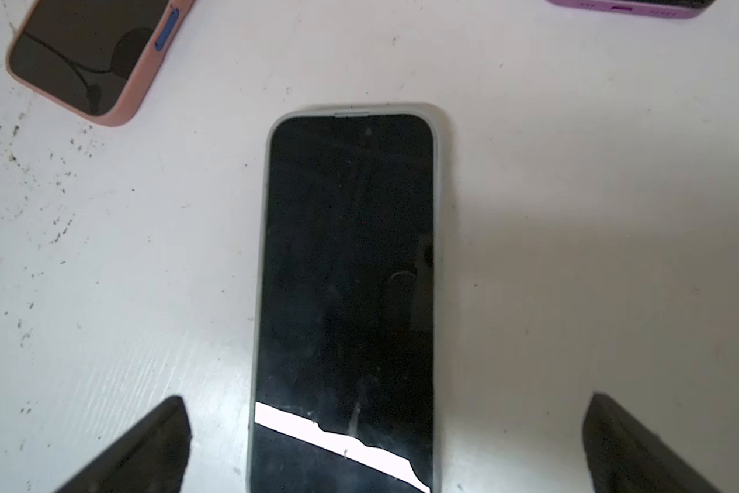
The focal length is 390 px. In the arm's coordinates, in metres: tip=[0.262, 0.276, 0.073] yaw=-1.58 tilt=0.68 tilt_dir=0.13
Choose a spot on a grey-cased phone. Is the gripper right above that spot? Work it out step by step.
Grey-cased phone: pixel (347, 316)
Where the gripper would land: (399, 370)
Offset right in the image ≈ -0.020 m
Offset up in the image ≈ 0.018 m
Image right, in the arm's axes = (cos(yaw), sin(yaw)) = (cos(-1.58), sin(-1.58)) = (-0.009, -1.000)
Image up, in the arm's axes = (-sin(yaw), cos(yaw)) = (1.000, -0.009)
Move = offset right × image right + offset up × image up = -0.020 × (-0.009, -1.000) + 0.018 × (1.000, -0.009) = (0.018, 0.020) m
New position = tip + move = (0.262, 0.276) + (0.018, 0.020) = (0.280, 0.296) m
Length of the move = √(0.018² + 0.020²) = 0.027 m
Lined up (within 0.02 m)? 0.027 ≥ 0.02, so no
